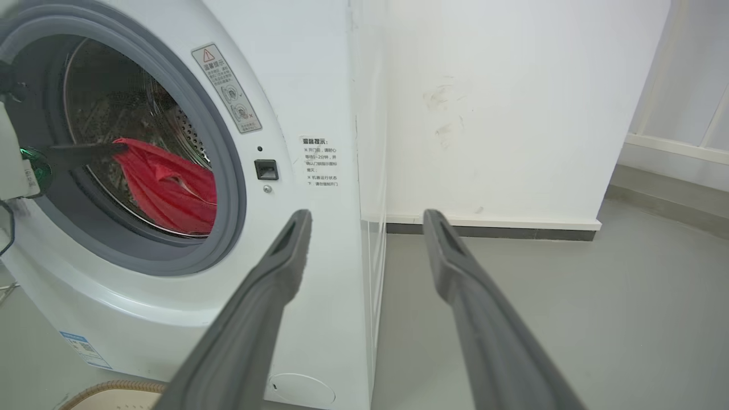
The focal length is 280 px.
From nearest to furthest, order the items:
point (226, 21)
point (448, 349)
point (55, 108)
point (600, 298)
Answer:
point (226, 21) → point (55, 108) → point (448, 349) → point (600, 298)

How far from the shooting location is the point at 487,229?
935mm

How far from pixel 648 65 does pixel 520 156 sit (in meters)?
0.361

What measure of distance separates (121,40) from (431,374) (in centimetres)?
69.9

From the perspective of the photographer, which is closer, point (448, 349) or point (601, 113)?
point (448, 349)

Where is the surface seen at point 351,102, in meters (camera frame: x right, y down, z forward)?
(-0.009, -0.082, 0.233)

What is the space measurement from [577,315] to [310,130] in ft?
2.587

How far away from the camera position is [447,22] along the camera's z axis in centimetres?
69.0

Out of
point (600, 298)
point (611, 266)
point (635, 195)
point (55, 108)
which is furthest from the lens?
point (635, 195)

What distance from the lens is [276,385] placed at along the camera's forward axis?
475 millimetres

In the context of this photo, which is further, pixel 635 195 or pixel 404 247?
pixel 635 195

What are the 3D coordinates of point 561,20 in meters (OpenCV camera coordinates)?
(0.478, -0.436, 0.651)

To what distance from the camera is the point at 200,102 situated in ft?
0.877

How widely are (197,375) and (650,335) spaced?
0.926 m

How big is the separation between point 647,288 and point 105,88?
1.321 meters

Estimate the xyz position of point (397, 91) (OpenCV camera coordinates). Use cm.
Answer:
(10.0, -30.9, 78.8)

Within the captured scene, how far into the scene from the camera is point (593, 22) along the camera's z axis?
2.109 feet

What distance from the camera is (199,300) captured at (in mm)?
418

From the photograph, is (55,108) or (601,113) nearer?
(55,108)

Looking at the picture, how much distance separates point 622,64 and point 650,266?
58.4cm

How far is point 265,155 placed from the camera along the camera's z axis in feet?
0.941

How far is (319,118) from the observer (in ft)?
0.791

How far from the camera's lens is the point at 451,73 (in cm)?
74.6
